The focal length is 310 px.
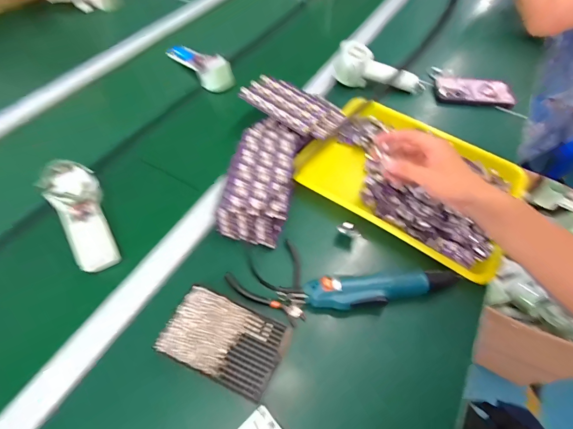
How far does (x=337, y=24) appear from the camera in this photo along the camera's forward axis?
1506 mm

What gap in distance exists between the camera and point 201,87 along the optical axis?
662 mm

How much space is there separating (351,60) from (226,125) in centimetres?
28.6

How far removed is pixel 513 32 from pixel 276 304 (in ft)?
3.26

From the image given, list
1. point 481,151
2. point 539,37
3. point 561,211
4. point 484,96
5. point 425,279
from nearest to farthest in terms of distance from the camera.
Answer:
point 425,279 → point 481,151 → point 484,96 → point 539,37 → point 561,211

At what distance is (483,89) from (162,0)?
882 mm

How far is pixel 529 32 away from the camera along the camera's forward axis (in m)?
0.80

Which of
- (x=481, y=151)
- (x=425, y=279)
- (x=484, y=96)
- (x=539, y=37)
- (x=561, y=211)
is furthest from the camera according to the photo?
(x=561, y=211)

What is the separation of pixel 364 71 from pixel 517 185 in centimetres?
35.6

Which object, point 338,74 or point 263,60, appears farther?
point 263,60

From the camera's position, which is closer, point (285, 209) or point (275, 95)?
point (285, 209)

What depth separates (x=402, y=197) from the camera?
47.7 centimetres

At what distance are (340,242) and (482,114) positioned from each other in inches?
18.25

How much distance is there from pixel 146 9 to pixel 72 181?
698 millimetres

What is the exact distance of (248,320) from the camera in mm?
391

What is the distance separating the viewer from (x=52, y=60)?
35.71 inches

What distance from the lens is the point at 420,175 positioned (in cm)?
38.9

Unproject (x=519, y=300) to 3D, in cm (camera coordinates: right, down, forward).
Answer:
(58.2, 21.6, 74.0)

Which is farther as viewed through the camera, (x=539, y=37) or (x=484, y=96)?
(x=539, y=37)

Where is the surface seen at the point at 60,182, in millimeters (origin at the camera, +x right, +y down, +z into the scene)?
(-327, -47, 466)

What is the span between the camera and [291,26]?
0.88 m

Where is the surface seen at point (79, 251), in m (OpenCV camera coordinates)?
(-0.277, 0.049, 0.431)

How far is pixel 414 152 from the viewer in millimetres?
431
